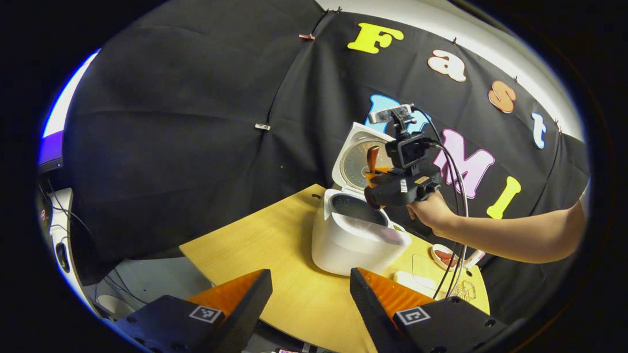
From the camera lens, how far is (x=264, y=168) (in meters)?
1.043

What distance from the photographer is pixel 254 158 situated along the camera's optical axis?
1.018 m

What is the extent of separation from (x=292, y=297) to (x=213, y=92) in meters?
0.833

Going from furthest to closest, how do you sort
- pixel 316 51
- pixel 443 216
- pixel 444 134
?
1. pixel 316 51
2. pixel 444 134
3. pixel 443 216

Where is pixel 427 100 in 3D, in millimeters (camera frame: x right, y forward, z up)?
(594, 759, 463)

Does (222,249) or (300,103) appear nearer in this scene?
(222,249)

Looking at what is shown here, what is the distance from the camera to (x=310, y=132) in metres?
0.996

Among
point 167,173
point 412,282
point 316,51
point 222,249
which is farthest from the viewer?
point 316,51

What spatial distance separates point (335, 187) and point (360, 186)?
88 mm

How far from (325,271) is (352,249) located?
13.4cm

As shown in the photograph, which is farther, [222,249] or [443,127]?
[443,127]

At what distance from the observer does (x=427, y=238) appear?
0.851 m

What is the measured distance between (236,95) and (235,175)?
0.473 metres

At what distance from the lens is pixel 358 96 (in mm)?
885

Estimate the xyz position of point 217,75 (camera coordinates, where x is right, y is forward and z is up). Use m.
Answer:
(-0.382, 0.563, 0.474)

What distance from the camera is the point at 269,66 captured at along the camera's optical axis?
2.538 ft

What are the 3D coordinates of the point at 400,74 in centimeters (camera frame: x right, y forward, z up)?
(46.5, 77.3, 63.3)

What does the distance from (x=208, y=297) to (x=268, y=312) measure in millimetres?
289

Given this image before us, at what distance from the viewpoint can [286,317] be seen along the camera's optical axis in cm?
26.3

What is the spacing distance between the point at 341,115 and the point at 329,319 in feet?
3.209

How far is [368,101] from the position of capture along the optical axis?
2.867 feet

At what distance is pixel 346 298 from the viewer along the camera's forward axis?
354 millimetres

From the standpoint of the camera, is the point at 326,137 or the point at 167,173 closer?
the point at 167,173
